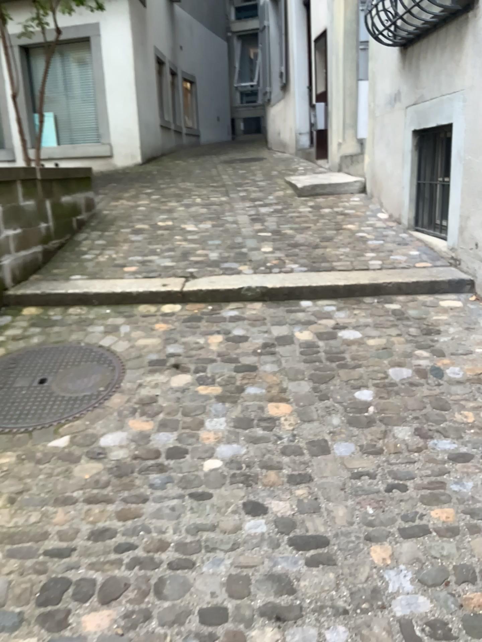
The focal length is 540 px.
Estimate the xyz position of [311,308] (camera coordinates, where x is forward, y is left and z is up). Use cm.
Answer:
(310, -41, 3)

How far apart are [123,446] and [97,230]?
2737mm

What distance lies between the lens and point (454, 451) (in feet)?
6.47

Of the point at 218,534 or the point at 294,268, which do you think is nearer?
the point at 218,534

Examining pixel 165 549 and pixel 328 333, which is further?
pixel 328 333

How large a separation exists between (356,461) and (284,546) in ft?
1.52

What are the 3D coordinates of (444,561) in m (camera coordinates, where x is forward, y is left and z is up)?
(1.58, -0.60, -0.73)

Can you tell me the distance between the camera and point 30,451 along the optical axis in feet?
6.67

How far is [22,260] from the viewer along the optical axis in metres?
3.40

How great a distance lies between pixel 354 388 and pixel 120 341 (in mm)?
1218

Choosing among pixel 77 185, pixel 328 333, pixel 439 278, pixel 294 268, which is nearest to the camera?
pixel 328 333

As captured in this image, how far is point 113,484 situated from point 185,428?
0.37 m

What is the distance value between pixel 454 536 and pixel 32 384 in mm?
1849

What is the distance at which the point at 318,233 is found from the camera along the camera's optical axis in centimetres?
422

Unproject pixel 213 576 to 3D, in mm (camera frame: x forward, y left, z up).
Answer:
(1562, 77, -764)

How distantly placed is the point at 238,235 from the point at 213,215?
659 mm

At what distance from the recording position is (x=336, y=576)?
157cm

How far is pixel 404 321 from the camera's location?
9.55 feet

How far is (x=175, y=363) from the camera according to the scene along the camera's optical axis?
258 cm

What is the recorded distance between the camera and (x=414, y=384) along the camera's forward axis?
93.9 inches

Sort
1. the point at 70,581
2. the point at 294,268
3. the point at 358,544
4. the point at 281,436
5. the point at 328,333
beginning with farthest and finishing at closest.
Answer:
the point at 294,268 → the point at 328,333 → the point at 281,436 → the point at 358,544 → the point at 70,581

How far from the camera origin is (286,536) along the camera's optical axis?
5.54 feet

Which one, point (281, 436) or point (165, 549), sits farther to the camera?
point (281, 436)
